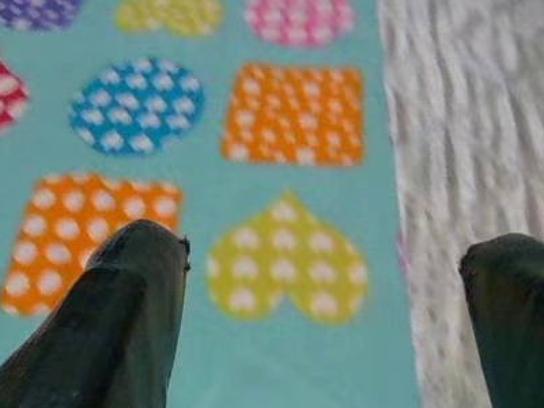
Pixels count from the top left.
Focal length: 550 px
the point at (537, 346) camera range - 74 mm
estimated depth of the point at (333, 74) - 589 mm
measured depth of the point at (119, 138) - 529 mm
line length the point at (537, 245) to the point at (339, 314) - 337 mm
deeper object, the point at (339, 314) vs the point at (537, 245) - the point at (339, 314)
